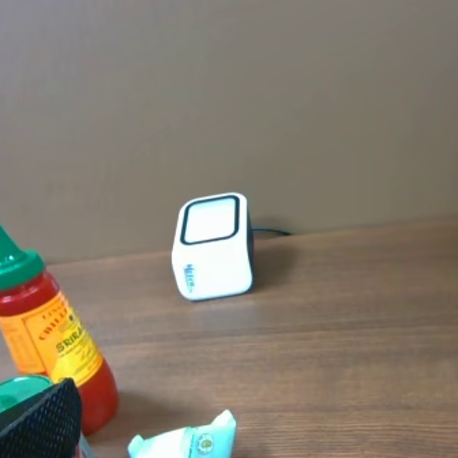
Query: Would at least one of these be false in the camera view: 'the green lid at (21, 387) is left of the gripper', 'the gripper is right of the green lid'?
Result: No
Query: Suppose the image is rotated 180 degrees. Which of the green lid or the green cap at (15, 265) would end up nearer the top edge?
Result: The green lid
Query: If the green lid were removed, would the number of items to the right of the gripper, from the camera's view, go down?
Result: No
